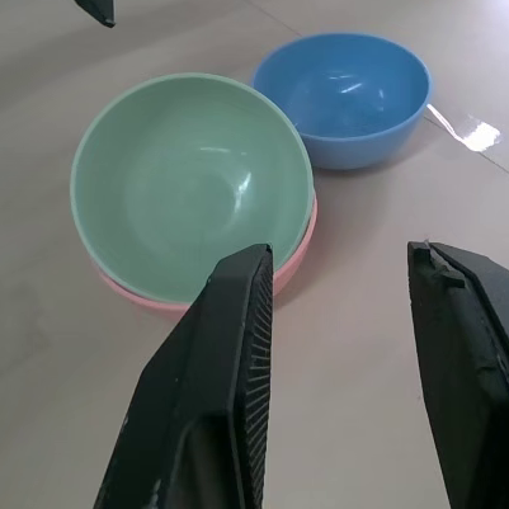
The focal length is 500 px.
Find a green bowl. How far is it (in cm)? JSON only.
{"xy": [191, 173], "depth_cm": 30.2}
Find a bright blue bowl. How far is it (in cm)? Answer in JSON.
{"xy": [350, 90], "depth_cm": 41.3}
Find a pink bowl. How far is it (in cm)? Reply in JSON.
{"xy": [290, 268], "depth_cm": 27.4}
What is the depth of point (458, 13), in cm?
52.1
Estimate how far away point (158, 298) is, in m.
0.254
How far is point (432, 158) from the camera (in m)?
0.384
